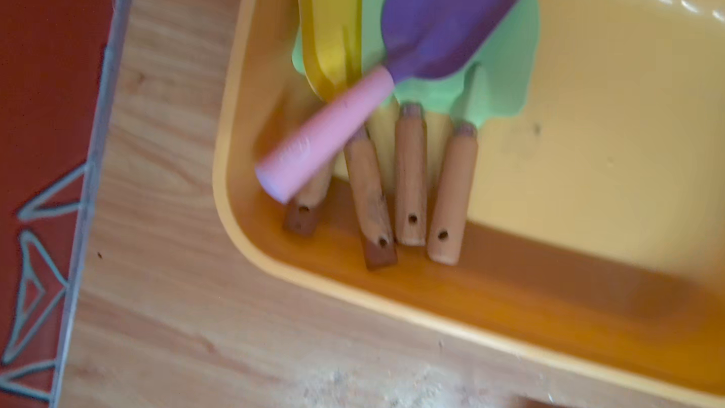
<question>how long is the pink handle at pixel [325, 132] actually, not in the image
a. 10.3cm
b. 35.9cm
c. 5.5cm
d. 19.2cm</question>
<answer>a</answer>
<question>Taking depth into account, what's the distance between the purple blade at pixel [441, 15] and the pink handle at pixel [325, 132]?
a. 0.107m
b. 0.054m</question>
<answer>a</answer>
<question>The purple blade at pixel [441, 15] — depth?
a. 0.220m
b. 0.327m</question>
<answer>a</answer>
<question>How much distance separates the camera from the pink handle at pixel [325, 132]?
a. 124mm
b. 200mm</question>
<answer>b</answer>
